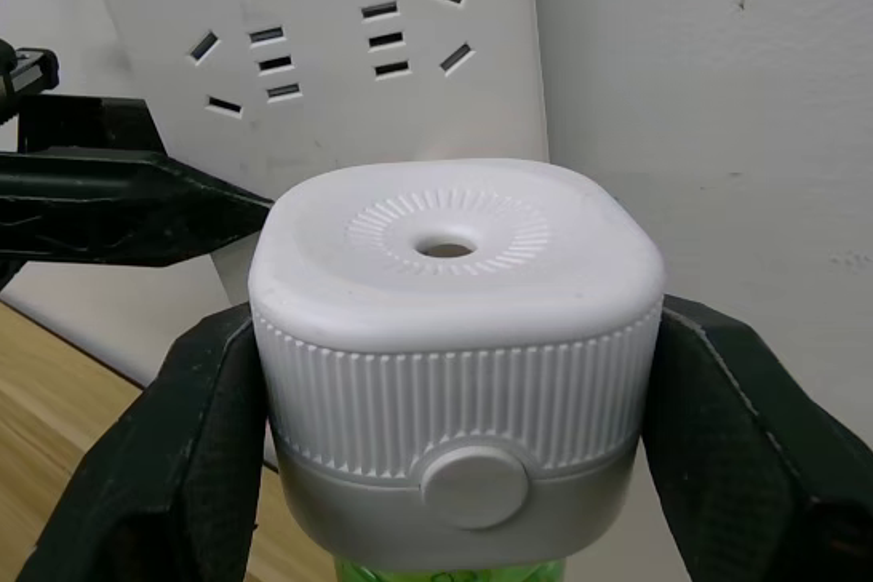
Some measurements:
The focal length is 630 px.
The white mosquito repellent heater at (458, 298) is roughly 49 mm across.
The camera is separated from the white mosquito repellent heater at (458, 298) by 72 mm.
